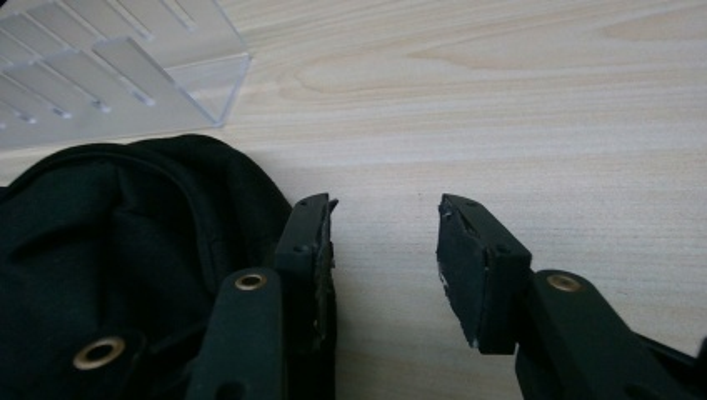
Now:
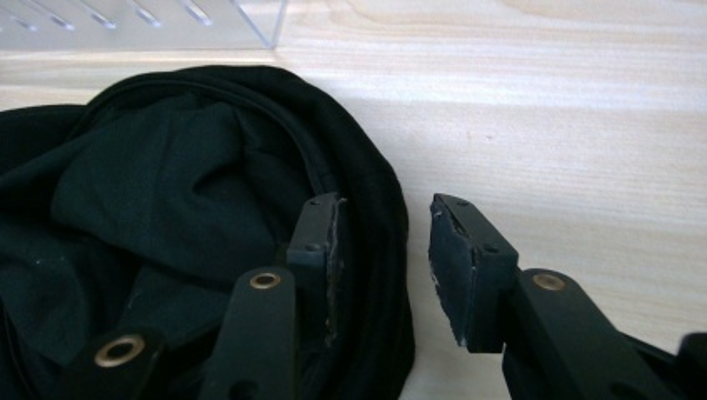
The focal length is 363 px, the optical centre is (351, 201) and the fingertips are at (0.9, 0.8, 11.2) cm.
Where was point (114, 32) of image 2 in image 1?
[70, 122]
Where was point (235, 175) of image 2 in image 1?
[88, 244]
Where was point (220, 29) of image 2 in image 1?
[168, 111]
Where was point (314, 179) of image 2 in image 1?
[203, 247]
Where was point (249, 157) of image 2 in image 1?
[117, 221]
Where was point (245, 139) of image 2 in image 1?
[122, 200]
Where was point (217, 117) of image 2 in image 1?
[91, 177]
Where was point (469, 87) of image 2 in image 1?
[419, 145]
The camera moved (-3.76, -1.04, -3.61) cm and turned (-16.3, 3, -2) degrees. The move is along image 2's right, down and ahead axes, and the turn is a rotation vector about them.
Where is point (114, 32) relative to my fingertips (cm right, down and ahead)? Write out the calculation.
In image 1: (70, 122)
Lens distortion: small
Corrected for the turn = (70, 122) rotated by (16.3, -3, 2) degrees = (7, -16)
Disparity in x = 7 − 114 = -107 px
Pixels from centre = 7 − 351 = -344 px
Depth = (focal length × move right − pixels from centre × move ahead) ÷ disparity = (363 × (-3.76) − (-344) × (-3.61)) ÷ (-107) = (-1364.88 − 1241.84) ÷ (-107) = -2606.72 ÷ (-107) = 24.4 cm
Right of the camera ≈ -16.2 cm
Down from the camera ≈ -11.4 cm
From the fingertips = (right, down, depth) − fingertips = (-16.2, -11.4, 24.4) − (0.9, 0.8, 11.2) = (-17.1, -12.2, 13.2) cm
Between the fingers? no
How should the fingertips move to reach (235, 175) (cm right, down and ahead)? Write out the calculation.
In image 1: (88, 244)
Lens distortion: small
Corrected for the turn = (88, 244) rotated by (16.3, -3, 2) degrees = (55, 129)
Disparity in x = 55 − 235 = -180 px
Pixels from centre = 55 − 351 = -296 px
Depth = (focal length × move right − pixels from centre × move ahead) ÷ disparity = (363 × (-3.76) − (-296) × (-3.61)) ÷ (-180) = (-1364.88 − 1068.56) ÷ (-180) = -2433.44 ÷ (-180) = 13.5 cm
Right of the camera = (x − centre x) × depth ÷ focal length = (235 − 351) × 13.5 ÷ 363 = -4.3 cm
Down from the camera = (y − centre y) × depth ÷ focal length = (175 − 201) × 13.5 ÷ 363 = -1.0 cm
From the fingertips = (right, down, depth) − fingertips = (-4.3, -1.0, 13.5) − (0.9, 0.8, 11.2) = (-5.2, -1.8, 2.3) cm
Between the fingers? no
